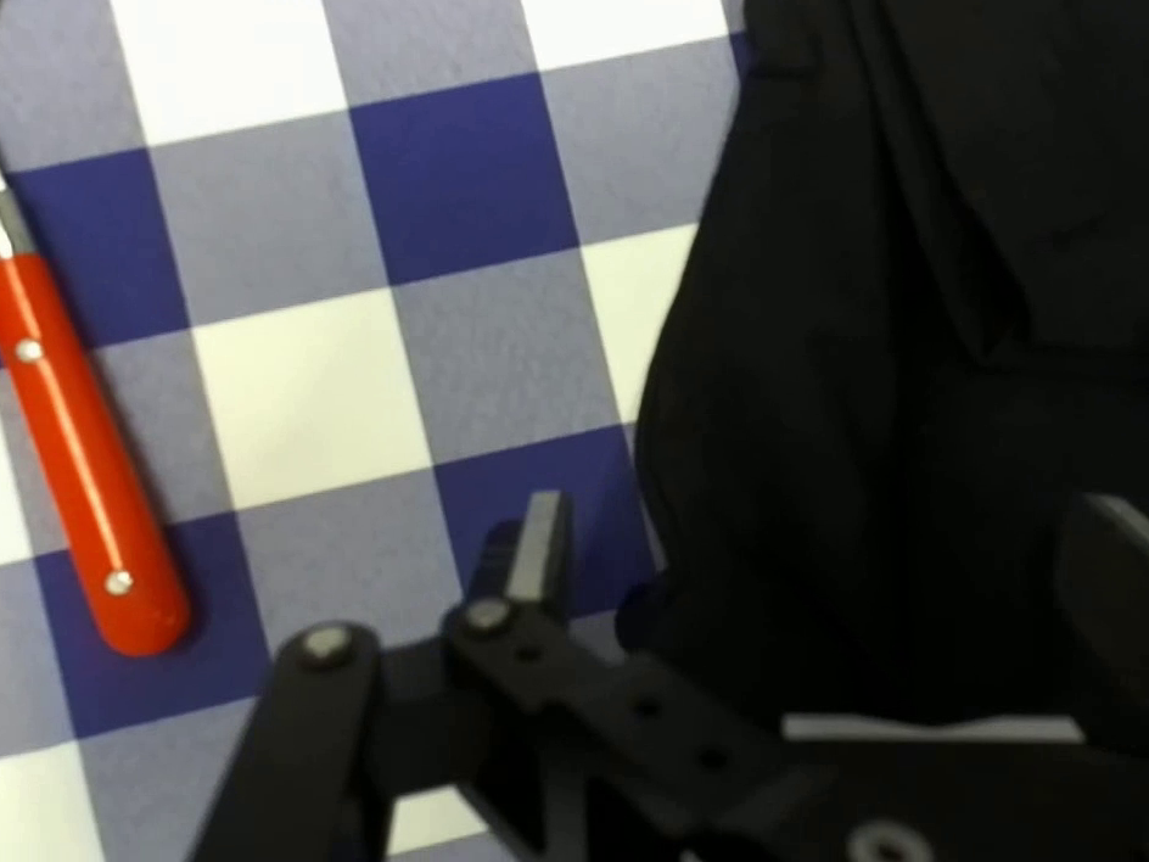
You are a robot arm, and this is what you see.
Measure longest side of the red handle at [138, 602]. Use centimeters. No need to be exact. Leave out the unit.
8
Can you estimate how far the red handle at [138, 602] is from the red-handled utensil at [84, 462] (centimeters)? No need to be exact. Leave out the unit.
3
